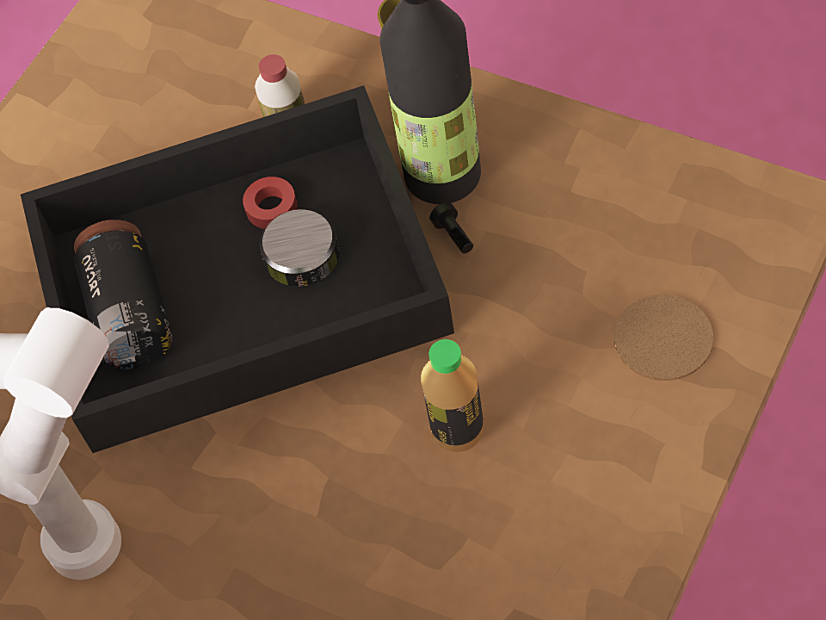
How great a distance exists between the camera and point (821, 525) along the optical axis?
245.0 cm

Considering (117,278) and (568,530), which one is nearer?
(568,530)

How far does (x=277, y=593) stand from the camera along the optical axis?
1557mm

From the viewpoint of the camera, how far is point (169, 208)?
1.813 m

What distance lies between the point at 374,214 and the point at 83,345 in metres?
0.637

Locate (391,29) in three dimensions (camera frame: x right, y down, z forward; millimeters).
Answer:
(-22, -279, 1585)

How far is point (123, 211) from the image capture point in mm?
1812

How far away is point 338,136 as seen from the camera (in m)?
1.823

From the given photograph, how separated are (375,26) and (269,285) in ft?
4.701

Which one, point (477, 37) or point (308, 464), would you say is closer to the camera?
point (308, 464)

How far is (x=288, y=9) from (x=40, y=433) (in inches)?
32.56

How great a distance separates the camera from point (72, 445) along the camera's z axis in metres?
1.668

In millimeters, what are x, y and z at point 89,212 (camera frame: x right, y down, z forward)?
(-366, -110, 1794)

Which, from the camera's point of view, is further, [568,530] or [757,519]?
[757,519]

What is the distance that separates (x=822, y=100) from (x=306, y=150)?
137.2 centimetres

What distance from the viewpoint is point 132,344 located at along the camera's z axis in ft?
5.445

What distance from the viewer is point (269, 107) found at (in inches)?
70.70
